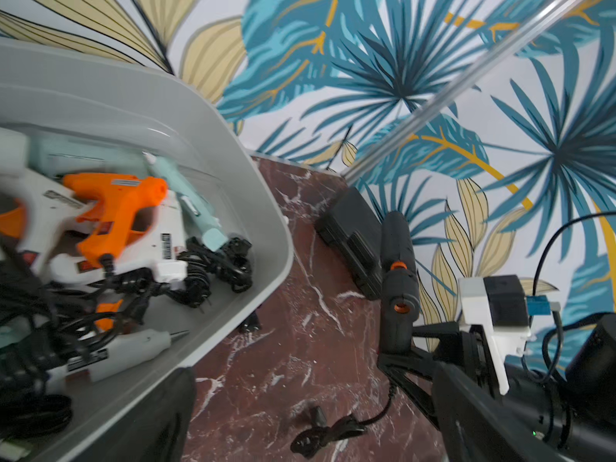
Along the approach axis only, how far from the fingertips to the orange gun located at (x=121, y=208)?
6.8 in.

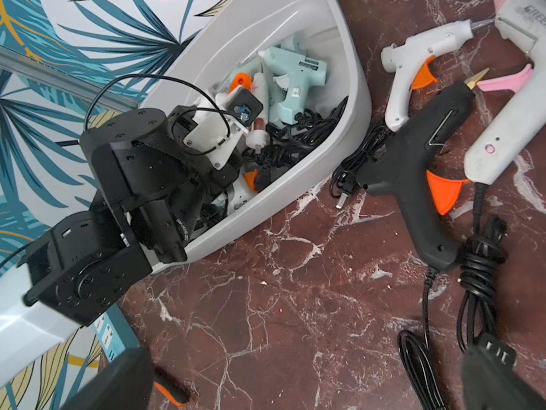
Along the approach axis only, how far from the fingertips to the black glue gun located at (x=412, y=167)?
10.2 in.

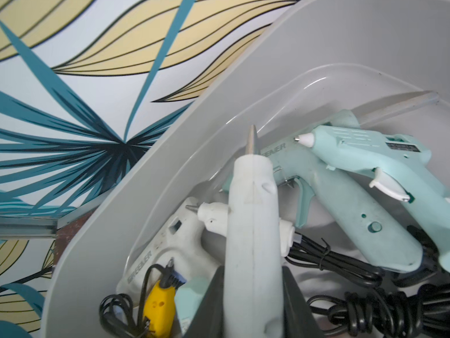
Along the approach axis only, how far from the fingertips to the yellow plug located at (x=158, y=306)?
2.3 in.

